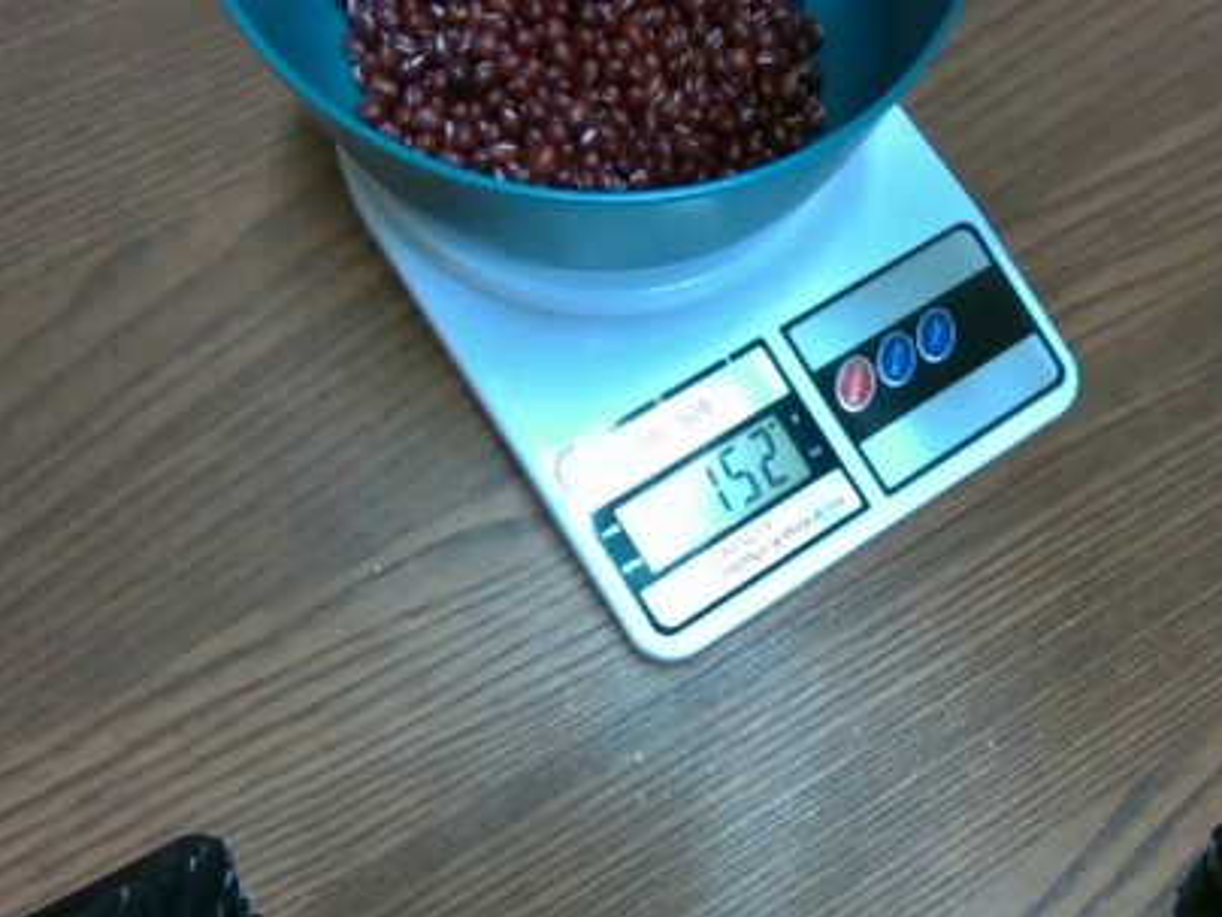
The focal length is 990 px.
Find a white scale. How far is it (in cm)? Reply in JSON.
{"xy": [745, 397], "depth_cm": 26.8}
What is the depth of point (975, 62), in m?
0.33
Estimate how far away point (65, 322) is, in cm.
27.4
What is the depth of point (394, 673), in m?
0.26
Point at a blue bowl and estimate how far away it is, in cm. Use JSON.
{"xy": [573, 228], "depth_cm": 20.3}
